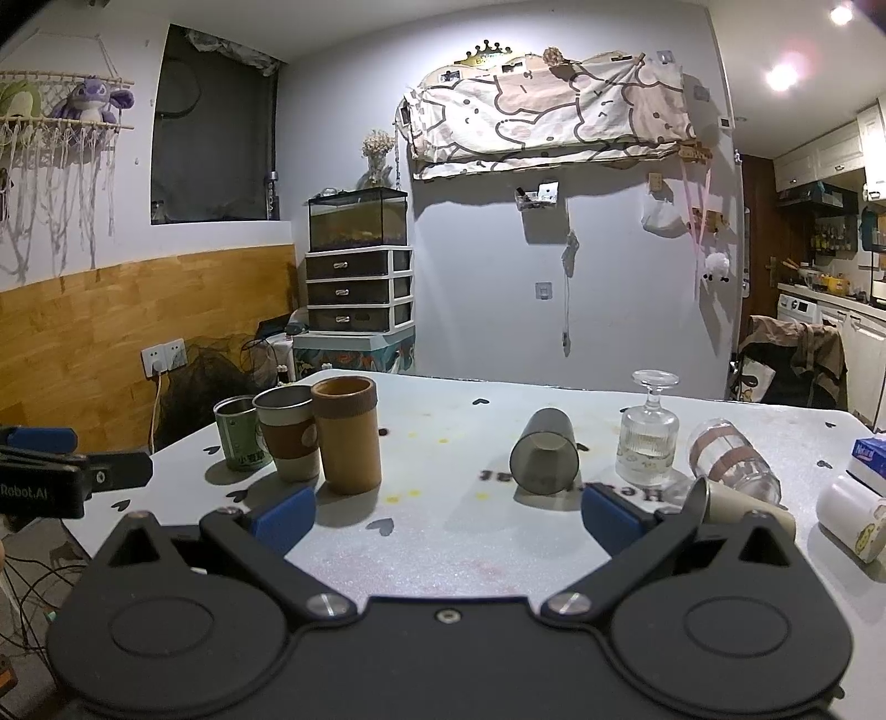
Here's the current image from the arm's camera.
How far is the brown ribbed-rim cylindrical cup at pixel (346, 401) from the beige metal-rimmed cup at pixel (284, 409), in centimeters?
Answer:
My estimate is 7.7 cm.
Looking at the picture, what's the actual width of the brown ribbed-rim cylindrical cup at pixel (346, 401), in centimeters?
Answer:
Probably around 6.3 cm.
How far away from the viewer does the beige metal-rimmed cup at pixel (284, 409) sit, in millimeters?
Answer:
The beige metal-rimmed cup at pixel (284, 409) sits about 416 mm away.
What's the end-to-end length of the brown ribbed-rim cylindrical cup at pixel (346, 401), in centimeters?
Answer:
It measures roughly 13.2 cm.
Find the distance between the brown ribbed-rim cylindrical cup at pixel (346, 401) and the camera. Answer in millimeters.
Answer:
Around 401 mm.
